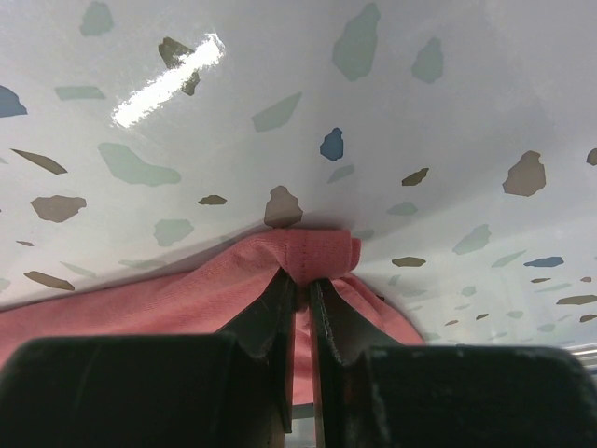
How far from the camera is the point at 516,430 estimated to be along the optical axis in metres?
0.029

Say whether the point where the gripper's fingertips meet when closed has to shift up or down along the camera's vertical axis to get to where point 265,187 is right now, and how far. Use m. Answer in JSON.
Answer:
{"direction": "up", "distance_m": 0.031}

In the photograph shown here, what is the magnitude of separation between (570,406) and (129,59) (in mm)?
90

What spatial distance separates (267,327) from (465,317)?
15.6 centimetres

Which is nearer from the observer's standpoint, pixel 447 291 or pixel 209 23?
pixel 209 23

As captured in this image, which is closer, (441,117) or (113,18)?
(113,18)

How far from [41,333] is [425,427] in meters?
0.220

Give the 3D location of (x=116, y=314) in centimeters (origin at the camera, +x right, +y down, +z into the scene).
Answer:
(-8.7, 3.9, 16.7)

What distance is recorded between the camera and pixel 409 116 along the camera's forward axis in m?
0.089

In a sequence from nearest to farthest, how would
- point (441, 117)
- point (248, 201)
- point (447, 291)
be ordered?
point (441, 117) → point (248, 201) → point (447, 291)

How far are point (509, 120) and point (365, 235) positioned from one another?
0.194 feet

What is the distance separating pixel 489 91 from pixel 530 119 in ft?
0.051

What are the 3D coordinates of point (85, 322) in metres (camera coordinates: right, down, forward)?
(-0.105, 0.044, 0.173)

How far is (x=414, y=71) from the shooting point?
0.079m

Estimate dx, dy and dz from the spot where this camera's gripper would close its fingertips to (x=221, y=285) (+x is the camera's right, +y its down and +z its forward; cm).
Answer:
(-3.3, 0.5, 0.2)

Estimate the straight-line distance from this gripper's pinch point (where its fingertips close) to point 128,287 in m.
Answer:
0.077

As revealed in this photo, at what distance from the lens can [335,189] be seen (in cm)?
11.2

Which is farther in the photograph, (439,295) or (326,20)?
(439,295)

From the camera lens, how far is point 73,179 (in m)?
0.106

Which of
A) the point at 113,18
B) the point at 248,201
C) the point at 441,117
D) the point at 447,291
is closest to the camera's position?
the point at 113,18

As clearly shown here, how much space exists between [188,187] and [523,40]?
9.1 centimetres

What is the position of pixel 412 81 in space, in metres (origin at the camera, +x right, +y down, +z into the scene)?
(0.024, -0.033, 0.081)

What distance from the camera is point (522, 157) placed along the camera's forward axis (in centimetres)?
10.1

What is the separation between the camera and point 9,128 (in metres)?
0.090

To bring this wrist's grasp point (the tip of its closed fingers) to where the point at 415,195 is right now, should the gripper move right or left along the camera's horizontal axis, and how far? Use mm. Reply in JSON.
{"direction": "right", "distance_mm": 35}

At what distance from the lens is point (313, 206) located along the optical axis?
11.8 centimetres

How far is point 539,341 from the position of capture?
9.45 inches
